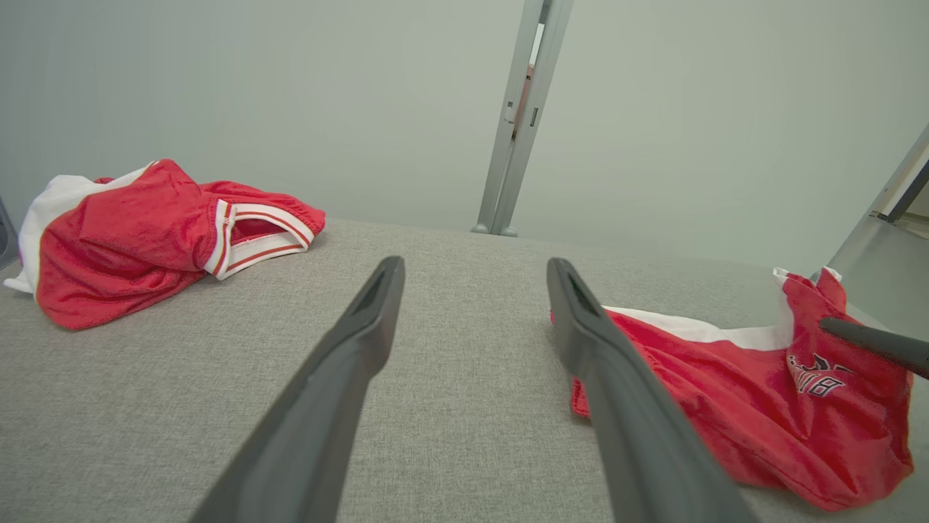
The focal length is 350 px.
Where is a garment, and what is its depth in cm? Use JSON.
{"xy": [124, 237], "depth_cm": 23.9}
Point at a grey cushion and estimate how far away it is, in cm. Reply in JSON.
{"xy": [136, 396], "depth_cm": 20.0}
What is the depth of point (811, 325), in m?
0.285
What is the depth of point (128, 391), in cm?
20.1
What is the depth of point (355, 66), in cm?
60.5
